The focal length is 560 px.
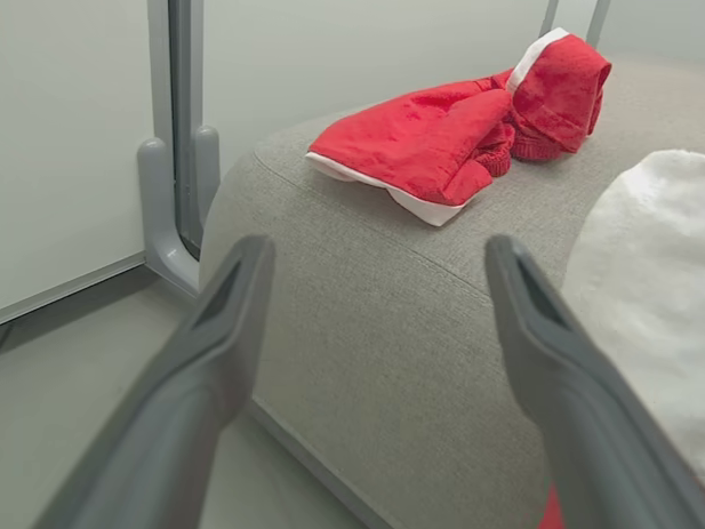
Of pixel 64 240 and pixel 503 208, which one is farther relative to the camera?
pixel 64 240

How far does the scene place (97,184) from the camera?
0.681 meters

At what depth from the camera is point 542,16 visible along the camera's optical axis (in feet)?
4.400

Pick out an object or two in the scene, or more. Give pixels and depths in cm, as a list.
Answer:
- grey seat (375,275): 39.2 cm

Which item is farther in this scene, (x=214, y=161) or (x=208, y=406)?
(x=214, y=161)

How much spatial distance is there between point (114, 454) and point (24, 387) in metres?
0.713

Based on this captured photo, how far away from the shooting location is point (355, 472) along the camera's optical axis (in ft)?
1.519

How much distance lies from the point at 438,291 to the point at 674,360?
0.204 meters

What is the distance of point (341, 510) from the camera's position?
1.925ft

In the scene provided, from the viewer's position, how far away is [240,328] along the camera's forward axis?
8.5cm

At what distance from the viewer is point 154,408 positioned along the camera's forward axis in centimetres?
7.4

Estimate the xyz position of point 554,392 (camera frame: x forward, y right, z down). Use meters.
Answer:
(0.069, 0.025, 0.016)

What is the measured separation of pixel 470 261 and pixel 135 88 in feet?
1.596

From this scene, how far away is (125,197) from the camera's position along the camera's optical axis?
0.719m

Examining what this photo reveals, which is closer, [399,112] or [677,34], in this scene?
[399,112]

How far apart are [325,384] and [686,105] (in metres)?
0.557

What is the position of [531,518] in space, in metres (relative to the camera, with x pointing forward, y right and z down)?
(0.341, 0.108, 0.153)

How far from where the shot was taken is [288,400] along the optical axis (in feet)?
1.630
